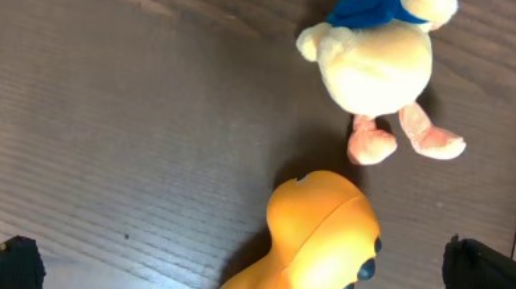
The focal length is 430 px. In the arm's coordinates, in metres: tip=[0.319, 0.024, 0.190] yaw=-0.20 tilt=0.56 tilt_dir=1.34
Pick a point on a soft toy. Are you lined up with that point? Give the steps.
Soft toy: pixel (369, 48)
Spot straight below the gripper: (231, 190)
Error right in the image ≈ 0.076 m
Error up in the image ≈ 0.084 m
Image right, in the arm's axes = (cos(yaw), sin(yaw)) = (cos(-0.20), sin(-0.20)) = (0.980, -0.199)
Image up, in the arm's axes = (-sin(yaw), cos(yaw)) = (0.199, 0.980)
Move = error right * image right + error up * image up = 0.076 * (0.980, -0.199) + 0.084 * (0.199, 0.980) = (0.091, 0.067) m
New position = tip + move = (0.319, 0.024) + (0.091, 0.067) = (0.410, 0.091) m
Length of the move = sqrt(0.091^2 + 0.067^2) = 0.113 m
Lined up (within 0.02 m)? 0.113 >= 0.02, so no
